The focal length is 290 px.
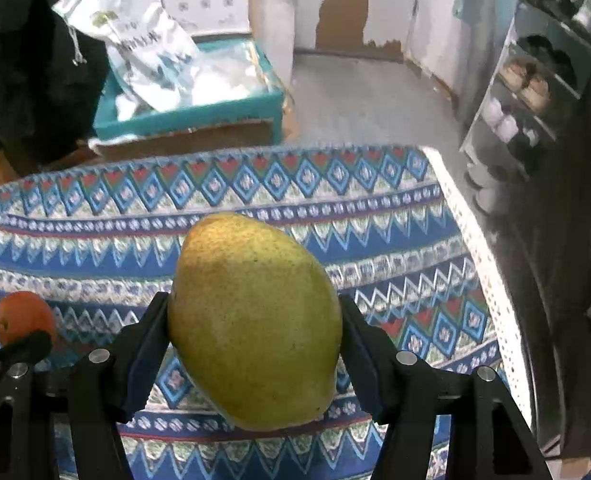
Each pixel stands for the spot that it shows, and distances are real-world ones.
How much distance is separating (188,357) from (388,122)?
48.13 inches

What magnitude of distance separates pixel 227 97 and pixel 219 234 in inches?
18.55

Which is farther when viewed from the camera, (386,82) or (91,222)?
(386,82)

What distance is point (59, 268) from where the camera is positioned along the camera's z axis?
247 millimetres

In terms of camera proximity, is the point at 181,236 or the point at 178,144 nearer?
the point at 181,236

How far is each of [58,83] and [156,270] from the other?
57.3cm

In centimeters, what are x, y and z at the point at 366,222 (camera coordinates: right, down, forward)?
(8.0, -1.9, 32.5)

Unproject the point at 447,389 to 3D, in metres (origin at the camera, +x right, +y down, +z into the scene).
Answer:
(0.046, 0.044, 0.070)

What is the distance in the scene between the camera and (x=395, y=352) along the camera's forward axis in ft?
0.267

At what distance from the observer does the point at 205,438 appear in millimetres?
191

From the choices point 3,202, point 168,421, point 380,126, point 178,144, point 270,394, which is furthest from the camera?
point 380,126

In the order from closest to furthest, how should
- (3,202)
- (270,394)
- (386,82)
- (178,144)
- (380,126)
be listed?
(270,394)
(3,202)
(178,144)
(380,126)
(386,82)

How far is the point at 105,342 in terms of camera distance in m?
0.224

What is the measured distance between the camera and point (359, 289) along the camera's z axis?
0.283 m

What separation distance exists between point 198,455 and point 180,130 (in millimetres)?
479

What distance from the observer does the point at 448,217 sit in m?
0.317

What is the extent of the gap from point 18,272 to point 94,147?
30.6 cm

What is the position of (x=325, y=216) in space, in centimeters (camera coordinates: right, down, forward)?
(3.3, -2.6, 32.5)

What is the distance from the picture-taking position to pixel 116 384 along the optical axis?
61 mm

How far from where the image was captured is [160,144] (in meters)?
0.475

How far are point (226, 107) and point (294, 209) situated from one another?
0.263 metres

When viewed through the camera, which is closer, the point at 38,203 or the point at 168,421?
the point at 168,421

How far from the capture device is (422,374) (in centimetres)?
7.1
